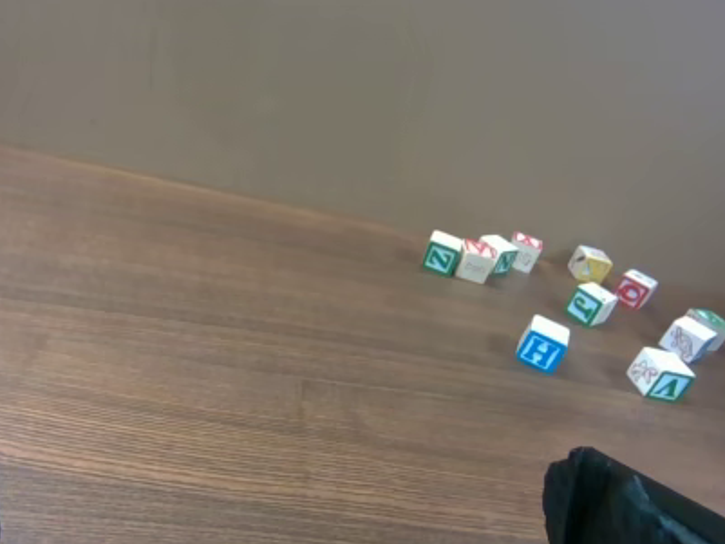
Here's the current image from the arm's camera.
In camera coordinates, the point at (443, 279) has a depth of fifty-eight centimetres.
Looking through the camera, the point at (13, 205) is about forty-five centimetres away.
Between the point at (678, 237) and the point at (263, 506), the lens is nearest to the point at (263, 506).
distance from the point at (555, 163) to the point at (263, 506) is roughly fifty centimetres
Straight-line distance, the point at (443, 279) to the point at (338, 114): nineteen centimetres.
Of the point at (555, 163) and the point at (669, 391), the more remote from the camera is the point at (555, 163).
